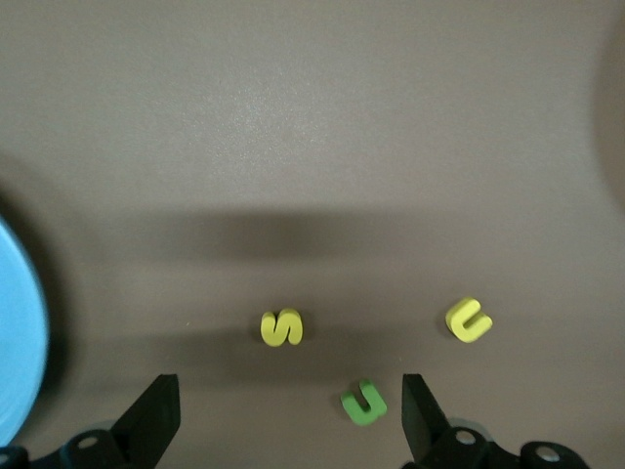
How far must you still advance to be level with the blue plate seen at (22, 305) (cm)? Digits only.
3.2
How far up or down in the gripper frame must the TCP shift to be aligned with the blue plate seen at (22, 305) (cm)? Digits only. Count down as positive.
-2.5
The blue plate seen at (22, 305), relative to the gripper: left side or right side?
left
